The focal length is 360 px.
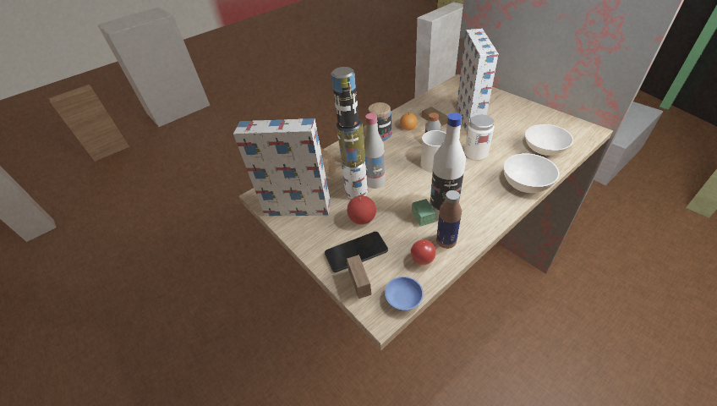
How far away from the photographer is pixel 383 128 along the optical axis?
1.219 meters

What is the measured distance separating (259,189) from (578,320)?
1486 mm

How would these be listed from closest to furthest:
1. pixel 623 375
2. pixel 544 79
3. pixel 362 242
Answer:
pixel 362 242 → pixel 544 79 → pixel 623 375

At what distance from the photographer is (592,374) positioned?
143.7cm

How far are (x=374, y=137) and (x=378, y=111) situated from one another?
24.9 cm

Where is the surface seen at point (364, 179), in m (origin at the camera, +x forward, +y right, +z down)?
(1.027, 0.018, -0.066)

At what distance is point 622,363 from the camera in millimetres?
1457

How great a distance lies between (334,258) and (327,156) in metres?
0.355

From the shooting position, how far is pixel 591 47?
112.3cm

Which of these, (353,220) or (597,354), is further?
(597,354)

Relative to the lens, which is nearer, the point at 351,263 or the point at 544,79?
the point at 351,263

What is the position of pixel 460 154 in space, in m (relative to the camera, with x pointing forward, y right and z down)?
(0.841, 0.236, -0.113)

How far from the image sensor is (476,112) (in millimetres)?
1186

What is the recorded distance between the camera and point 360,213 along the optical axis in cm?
94.4

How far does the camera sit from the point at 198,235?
2136 millimetres

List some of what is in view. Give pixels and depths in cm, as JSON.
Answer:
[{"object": "can", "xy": [345, 96], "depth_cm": 83.5}, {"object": "box", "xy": [285, 166], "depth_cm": 90.8}]

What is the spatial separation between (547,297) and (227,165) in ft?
7.061

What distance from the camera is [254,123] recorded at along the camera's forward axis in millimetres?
870
